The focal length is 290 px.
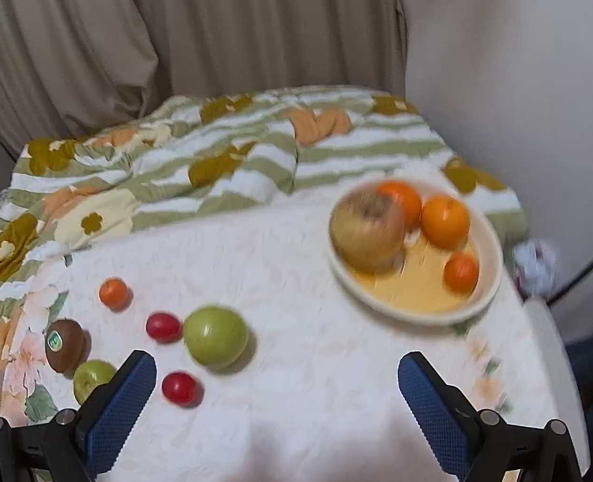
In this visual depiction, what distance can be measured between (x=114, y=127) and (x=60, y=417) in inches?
55.93

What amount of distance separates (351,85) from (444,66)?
0.57 metres

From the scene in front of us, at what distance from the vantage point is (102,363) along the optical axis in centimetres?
20.1

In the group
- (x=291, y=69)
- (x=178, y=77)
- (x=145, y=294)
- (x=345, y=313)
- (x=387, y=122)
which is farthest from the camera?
(x=291, y=69)

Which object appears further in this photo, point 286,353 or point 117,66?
point 117,66

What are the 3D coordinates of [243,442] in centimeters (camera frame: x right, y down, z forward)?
(-4.0, 16.1, 18.9)

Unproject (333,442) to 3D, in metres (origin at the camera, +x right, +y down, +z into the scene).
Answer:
(0.032, 0.156, 0.187)

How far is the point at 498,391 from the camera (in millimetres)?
195

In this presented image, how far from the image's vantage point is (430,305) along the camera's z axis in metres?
0.26

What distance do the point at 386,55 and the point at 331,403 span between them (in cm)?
146.5

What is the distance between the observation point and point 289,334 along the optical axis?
25.5 centimetres

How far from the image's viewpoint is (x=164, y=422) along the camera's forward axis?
0.20m

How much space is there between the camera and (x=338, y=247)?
10.92 inches

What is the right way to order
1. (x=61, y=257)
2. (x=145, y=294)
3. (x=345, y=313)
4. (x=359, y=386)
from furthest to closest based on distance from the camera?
(x=61, y=257) > (x=145, y=294) > (x=345, y=313) > (x=359, y=386)

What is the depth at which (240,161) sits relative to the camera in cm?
72.9

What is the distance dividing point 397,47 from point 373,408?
1.41 metres

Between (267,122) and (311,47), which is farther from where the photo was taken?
(311,47)

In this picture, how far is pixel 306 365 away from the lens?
0.768 feet

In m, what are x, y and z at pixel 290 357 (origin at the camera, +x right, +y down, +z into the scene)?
(-0.005, 0.101, 0.241)

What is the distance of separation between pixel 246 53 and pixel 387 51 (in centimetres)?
65.7

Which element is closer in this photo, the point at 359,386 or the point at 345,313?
the point at 359,386

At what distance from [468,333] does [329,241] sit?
0.557 ft

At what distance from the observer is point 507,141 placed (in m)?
0.67
